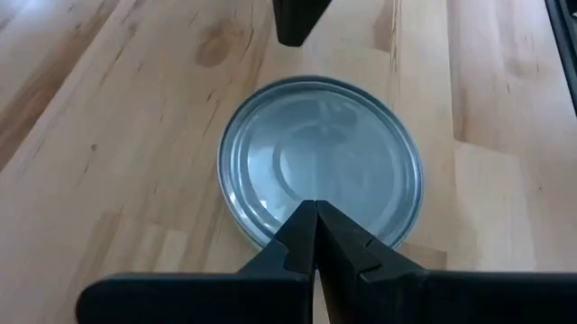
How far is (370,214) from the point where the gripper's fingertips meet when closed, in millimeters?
26

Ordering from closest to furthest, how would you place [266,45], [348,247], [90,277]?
[348,247] < [90,277] < [266,45]

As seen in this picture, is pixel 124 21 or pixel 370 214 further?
pixel 124 21

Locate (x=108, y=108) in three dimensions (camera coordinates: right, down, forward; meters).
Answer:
(-0.094, -0.029, 0.150)

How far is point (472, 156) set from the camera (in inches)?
6.90

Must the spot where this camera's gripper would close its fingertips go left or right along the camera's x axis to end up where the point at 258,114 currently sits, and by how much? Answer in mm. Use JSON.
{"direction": "left", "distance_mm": 24}

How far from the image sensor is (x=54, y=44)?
160 millimetres

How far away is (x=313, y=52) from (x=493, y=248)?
0.503 feet

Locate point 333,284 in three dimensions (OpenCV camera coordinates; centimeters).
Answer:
(1.1, 3.2, 7.8)

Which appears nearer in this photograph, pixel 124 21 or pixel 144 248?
pixel 144 248

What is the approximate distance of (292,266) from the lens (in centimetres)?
6.0

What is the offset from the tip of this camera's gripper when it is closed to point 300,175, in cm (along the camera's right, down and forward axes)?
(-0.6, -1.4, 1.7)

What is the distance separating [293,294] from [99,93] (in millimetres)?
164

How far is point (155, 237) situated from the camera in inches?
5.07

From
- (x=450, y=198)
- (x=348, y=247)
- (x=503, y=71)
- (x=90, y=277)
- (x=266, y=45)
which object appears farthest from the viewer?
(x=503, y=71)

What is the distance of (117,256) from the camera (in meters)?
0.123

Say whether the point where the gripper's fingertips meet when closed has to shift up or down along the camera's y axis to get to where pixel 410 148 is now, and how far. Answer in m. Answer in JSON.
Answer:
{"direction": "up", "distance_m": 0.026}

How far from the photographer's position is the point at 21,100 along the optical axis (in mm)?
144

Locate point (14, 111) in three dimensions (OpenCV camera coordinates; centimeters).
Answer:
(-13.5, -2.6, 14.1)

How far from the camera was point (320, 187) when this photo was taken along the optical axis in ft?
0.412

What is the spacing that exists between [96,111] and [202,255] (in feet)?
0.303

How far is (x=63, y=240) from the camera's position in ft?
0.402

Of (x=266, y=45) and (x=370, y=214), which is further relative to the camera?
(x=266, y=45)

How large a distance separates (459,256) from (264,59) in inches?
6.08

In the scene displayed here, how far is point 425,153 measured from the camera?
17.0 centimetres

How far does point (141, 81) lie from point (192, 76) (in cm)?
2.7

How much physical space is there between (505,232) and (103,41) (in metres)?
0.249
